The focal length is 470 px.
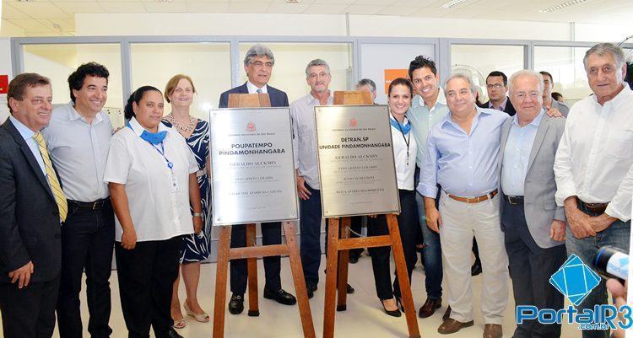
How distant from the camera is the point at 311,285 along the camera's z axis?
3.90 meters

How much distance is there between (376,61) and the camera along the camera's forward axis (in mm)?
5395

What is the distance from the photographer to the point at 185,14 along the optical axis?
346 inches

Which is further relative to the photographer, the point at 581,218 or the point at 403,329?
the point at 403,329

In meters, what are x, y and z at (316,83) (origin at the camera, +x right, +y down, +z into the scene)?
(0.00, -0.67, 3.68)

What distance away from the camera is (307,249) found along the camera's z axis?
3.86 meters

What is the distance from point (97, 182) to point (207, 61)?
354 centimetres

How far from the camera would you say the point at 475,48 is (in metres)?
7.94

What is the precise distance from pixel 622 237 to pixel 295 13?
8.10m

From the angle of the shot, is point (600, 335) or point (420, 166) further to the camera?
point (420, 166)

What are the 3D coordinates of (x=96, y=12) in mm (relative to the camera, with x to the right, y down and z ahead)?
(-4024, -2873, 8570)

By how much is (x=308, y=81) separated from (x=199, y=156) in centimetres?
109

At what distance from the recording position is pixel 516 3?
9.17 m

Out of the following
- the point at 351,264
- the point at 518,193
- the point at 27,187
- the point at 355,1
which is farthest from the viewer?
the point at 355,1

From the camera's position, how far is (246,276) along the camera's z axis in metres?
3.58

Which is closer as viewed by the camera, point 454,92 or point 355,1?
point 454,92

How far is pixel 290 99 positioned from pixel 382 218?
4.29 metres

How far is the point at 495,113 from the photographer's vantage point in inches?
115

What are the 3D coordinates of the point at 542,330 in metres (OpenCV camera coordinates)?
(1.26, 0.90, 2.61)

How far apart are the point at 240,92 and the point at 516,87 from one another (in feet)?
6.73

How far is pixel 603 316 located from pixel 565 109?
2.58m

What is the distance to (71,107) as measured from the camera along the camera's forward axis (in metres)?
2.60

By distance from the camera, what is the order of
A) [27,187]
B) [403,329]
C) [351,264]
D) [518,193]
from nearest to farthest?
[27,187] → [518,193] → [403,329] → [351,264]
